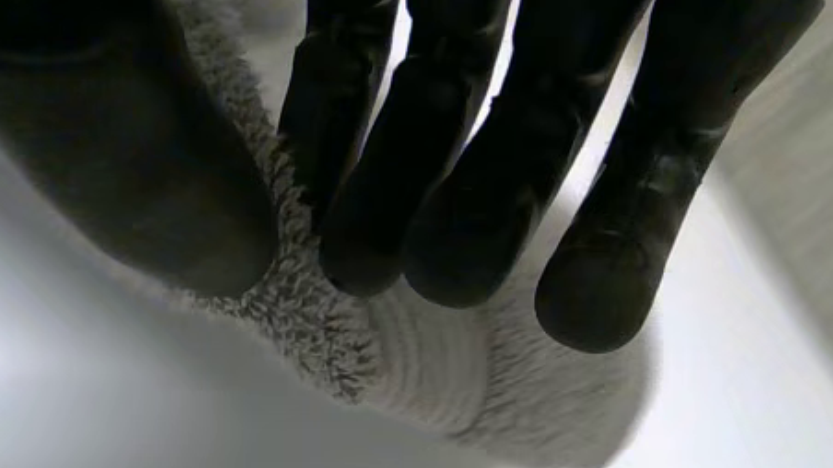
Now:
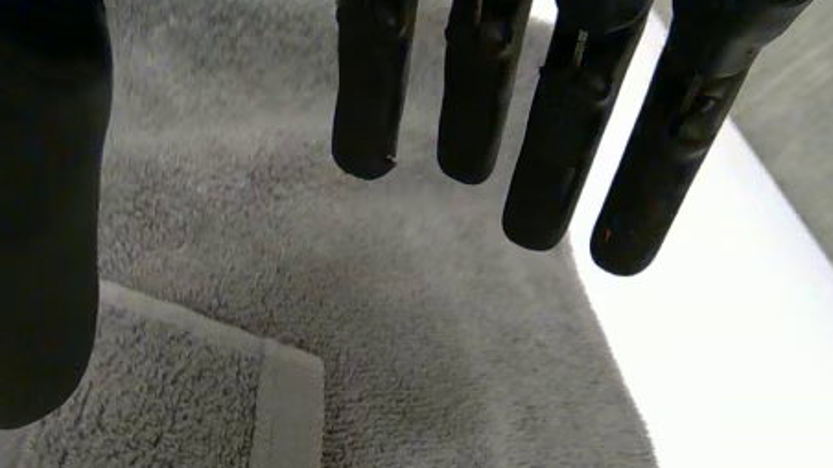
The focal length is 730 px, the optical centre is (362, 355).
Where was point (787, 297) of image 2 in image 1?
[734, 312]
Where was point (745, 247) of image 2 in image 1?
[698, 267]
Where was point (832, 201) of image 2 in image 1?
[776, 224]
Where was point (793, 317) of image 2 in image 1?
[739, 331]
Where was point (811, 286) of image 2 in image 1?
[756, 301]
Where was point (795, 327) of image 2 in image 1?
[740, 339]
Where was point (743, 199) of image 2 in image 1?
[697, 222]
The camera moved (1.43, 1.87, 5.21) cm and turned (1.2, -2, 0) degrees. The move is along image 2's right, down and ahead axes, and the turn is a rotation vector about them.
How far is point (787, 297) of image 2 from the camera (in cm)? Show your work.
In image 1: (734, 312)
Lens distortion: small
With the camera's turn undone = (734, 312) rotated by (-1.2, 2, 0) degrees = (766, 327)
Disparity in y = 327 − 297 = 30 px
Pixels from centre = 327 − 355 = -28 px
Depth = (focal length × move down − pixels from centre × move ahead) ÷ disparity = (730 × 1.87 − (-28) × 5.21) ÷ 30 = (1365.1 − (-145.88)) ÷ 30 = 1510.98 ÷ 30 = 50.4 cm
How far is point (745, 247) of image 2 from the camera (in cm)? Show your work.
In image 1: (698, 267)
Lens distortion: small
With the camera's turn undone = (698, 267) rotated by (-1.2, 2, 0) degrees = (729, 281)
Disparity in y = 281 − 247 = 34 px
Pixels from centre = 281 − 355 = -74 px
Depth = (focal length × move down − pixels from centre × move ahead) ÷ disparity = (730 × 1.87 − (-74) × 5.21) ÷ 34 = (1365.1 − (-385.54)) ÷ 34 = 1750.64 ÷ 34 = 51.5 cm
